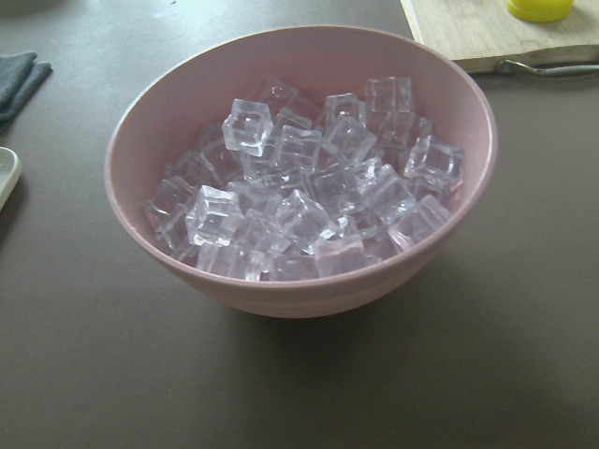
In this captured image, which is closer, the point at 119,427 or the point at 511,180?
the point at 119,427

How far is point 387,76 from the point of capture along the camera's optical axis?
0.880 ft

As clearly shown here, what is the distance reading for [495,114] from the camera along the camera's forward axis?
13.62 inches

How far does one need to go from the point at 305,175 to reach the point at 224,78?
84 mm

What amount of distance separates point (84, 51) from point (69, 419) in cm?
37.2

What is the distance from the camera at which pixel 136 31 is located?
466 mm

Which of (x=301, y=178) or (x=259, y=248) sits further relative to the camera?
(x=301, y=178)

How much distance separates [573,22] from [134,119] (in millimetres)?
380

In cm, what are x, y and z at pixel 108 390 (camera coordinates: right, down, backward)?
(-10.8, 9.2, -24.5)

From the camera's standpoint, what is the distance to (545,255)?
271 mm

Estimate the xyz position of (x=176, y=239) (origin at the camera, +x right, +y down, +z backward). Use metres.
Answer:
(-0.062, 0.006, -0.220)

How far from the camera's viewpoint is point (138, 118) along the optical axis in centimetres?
23.3

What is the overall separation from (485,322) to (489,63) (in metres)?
0.23

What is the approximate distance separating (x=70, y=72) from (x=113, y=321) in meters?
0.29

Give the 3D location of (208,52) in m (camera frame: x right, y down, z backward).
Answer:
(-0.054, -0.103, -0.257)

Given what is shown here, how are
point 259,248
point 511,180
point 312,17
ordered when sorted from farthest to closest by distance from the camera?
point 312,17, point 511,180, point 259,248

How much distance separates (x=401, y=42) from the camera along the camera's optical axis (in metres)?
0.26

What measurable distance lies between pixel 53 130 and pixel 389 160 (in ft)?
0.98

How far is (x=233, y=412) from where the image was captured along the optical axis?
0.23 metres

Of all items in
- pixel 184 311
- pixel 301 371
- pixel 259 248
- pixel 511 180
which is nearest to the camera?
pixel 259 248

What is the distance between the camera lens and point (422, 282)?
267 mm

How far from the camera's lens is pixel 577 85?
1.170 feet

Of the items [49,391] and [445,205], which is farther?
[49,391]
